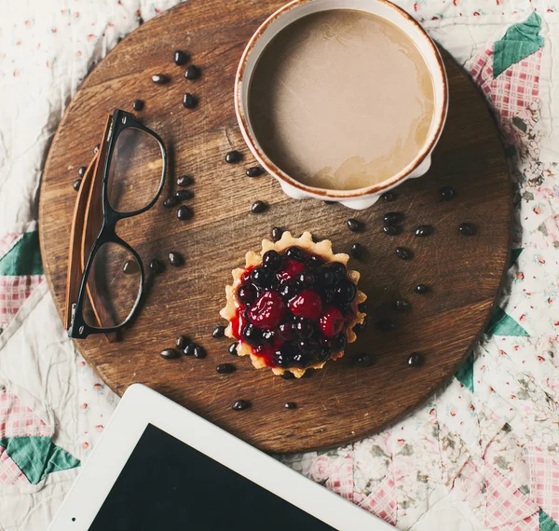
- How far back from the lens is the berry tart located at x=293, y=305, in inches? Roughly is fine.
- 21 in
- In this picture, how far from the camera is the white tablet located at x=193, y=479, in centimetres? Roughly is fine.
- 58 cm
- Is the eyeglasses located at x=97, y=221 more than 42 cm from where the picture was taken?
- yes
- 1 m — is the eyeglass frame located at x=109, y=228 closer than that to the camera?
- yes
